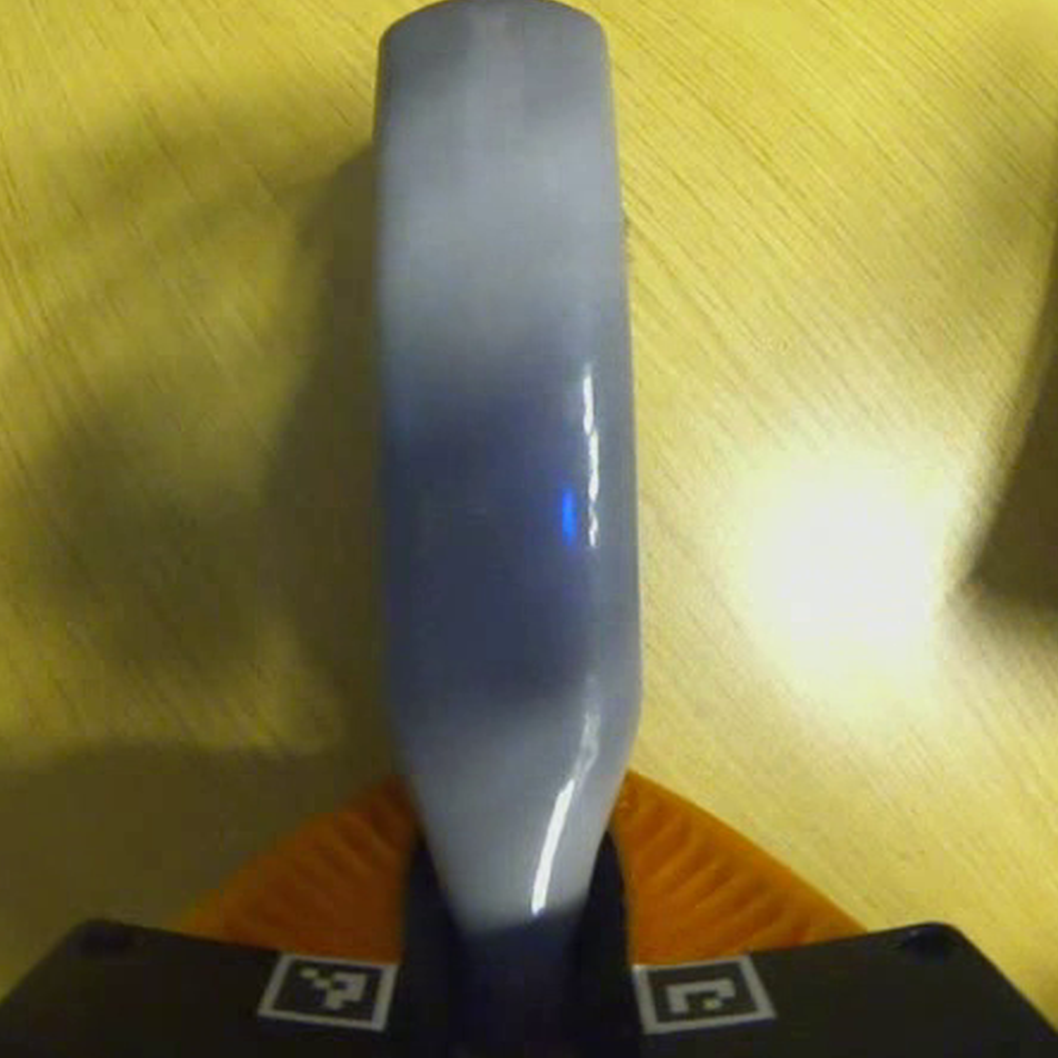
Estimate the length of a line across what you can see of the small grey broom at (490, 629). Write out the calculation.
Actual size ≈ 3.3 cm
Edges: (385, 632), (640, 627)
Size in pixels = √((640 - 385)² + (632 - 627)²) = 255 px
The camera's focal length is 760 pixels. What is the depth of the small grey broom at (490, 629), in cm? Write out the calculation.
Depth = focal length × actual size / size in pixels = 760 × 3.3 / 255 = 9.8 cm
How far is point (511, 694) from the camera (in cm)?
9.0
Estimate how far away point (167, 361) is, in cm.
14.0
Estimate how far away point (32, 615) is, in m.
0.13
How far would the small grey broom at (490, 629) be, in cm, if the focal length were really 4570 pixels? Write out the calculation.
Depth = focal length × actual size / size in pixels = 4570 × 3.3 / 255 = 59.1 cm
